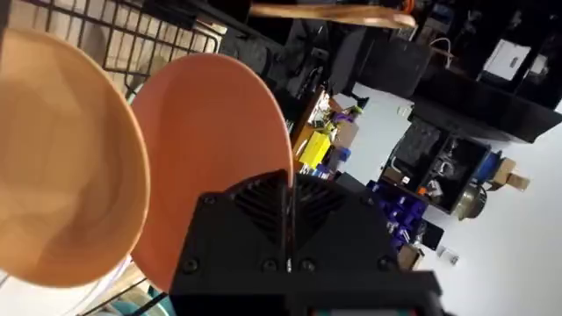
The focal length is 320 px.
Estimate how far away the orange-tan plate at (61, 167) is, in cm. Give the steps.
Actual size: about 16.1 cm
Edge pixels: (75, 47), (75, 286)
Apparent size = 286 - 47 = 239 px
Distance = focal length * actual size / apparent size = 320 * 16.1 / 239 = 21.6 cm
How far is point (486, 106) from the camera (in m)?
4.071
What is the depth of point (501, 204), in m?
4.245
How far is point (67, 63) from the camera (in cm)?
21.1
